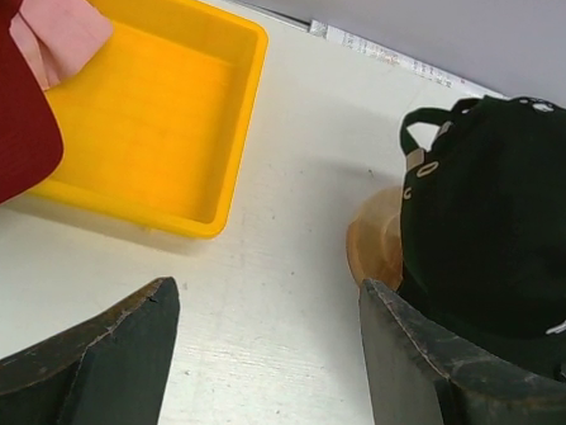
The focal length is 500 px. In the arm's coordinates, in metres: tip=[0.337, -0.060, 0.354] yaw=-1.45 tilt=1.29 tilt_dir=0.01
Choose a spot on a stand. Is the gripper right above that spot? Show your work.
Stand: at (375, 249)
Where the gripper would land: (145, 385)
Error right in the image: about 0.227 m
Error up in the image: about 0.149 m
Image right, in the arm's axes = (cos(yaw), sin(yaw)) = (cos(-1.45), sin(-1.45)) = (0.121, -0.993)
Image up, in the arm's axes = (-sin(yaw), cos(yaw)) = (0.993, 0.121)
Move = error right * image right + error up * image up = 0.227 * (0.121, -0.993) + 0.149 * (0.993, 0.121) = (0.175, -0.207) m
Target = tip + move = (0.337, -0.060) + (0.175, -0.207) = (0.512, -0.267) m
Distance to move = sqrt(0.175^2 + (-0.207)^2) = 0.271 m
Lined up (within 0.02 m)? 0.271 >= 0.02, so no
